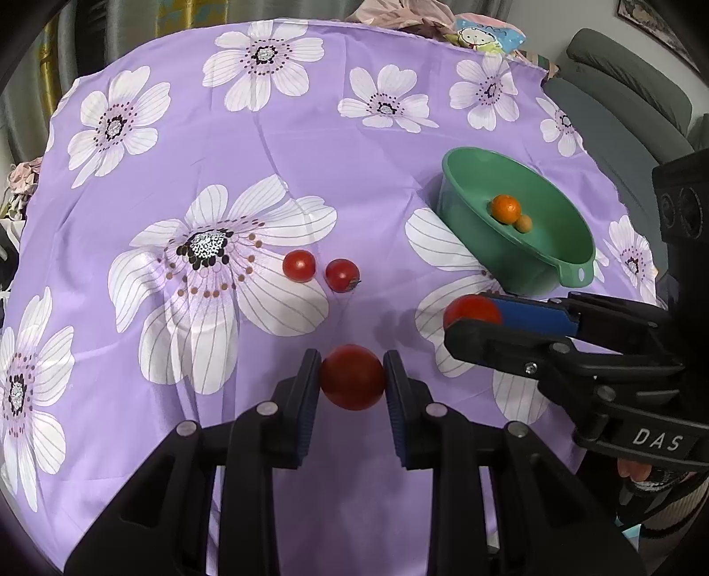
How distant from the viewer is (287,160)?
340mm

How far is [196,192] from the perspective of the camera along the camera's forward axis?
282 millimetres

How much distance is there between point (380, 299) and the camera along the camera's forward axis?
9.14 inches

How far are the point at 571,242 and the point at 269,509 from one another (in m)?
0.389

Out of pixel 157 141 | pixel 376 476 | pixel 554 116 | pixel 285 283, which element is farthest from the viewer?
pixel 554 116

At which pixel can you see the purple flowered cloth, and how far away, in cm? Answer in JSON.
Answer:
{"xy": [309, 146], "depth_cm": 36.8}

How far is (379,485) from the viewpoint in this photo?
145mm

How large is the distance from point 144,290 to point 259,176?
0.205 meters

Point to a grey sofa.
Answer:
(620, 97)

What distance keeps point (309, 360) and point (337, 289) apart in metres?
0.120

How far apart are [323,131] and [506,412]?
467 millimetres

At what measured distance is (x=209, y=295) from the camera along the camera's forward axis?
8.05 inches

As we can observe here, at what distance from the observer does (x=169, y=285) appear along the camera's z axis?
189 mm

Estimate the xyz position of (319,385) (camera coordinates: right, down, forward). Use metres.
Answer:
(-0.015, 0.039, 0.107)

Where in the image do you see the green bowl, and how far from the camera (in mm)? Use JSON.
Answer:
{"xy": [571, 274], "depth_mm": 184}

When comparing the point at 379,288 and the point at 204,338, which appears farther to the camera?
the point at 379,288

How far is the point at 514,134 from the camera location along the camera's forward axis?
0.579 metres

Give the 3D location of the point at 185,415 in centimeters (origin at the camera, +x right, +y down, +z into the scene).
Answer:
(-11.4, 8.4, 14.2)

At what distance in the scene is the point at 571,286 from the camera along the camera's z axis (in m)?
0.184

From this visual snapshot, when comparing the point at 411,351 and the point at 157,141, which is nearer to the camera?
the point at 411,351

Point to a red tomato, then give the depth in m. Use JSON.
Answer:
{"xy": [352, 386], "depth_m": 0.105}
